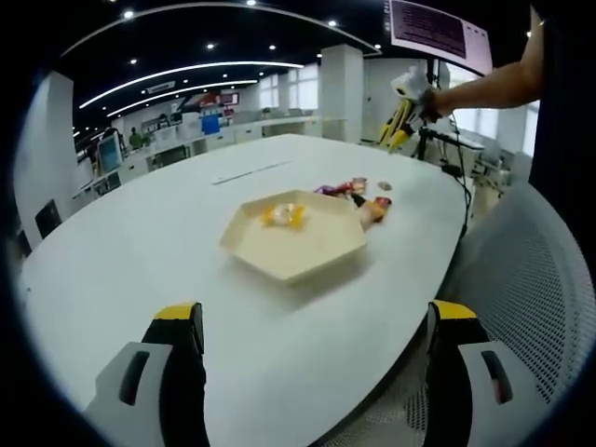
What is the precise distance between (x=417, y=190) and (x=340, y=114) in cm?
424.1

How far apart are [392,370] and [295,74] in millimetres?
6524

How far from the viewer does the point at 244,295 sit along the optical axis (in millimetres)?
216

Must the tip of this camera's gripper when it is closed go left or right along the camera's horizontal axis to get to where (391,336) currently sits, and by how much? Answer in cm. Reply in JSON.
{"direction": "right", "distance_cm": 8.6}

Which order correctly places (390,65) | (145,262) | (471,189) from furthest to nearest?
(390,65) → (471,189) → (145,262)

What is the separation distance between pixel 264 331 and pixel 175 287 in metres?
0.147

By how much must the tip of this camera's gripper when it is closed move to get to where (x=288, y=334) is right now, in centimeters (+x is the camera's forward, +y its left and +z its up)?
(5.0, 2.0, -6.4)

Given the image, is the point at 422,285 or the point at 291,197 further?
the point at 291,197

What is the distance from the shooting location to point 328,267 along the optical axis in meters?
0.256

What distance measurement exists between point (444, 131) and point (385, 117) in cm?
407.2

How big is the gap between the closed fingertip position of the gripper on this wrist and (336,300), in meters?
0.101

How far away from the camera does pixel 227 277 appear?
0.785 ft

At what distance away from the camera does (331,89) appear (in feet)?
12.704

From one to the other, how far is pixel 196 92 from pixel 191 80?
51.4cm

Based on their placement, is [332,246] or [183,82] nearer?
[332,246]

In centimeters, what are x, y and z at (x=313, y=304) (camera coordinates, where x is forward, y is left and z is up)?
(20.8, -0.3, -9.2)

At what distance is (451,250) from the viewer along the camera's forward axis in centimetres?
27.1

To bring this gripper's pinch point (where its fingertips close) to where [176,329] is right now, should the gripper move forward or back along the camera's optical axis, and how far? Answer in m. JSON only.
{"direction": "back", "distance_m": 0.061}

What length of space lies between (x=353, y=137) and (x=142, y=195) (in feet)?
14.780

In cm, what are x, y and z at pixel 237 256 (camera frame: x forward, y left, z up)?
(23.8, 9.4, -4.4)

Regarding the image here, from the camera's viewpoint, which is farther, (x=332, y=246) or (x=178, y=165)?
(x=178, y=165)

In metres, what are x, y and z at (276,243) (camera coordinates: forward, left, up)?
(0.291, 0.052, -0.032)

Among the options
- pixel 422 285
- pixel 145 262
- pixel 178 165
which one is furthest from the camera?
pixel 178 165

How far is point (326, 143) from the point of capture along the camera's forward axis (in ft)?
3.205

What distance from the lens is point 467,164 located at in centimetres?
254.3

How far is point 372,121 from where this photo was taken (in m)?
4.308

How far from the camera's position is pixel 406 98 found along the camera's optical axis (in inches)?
13.62
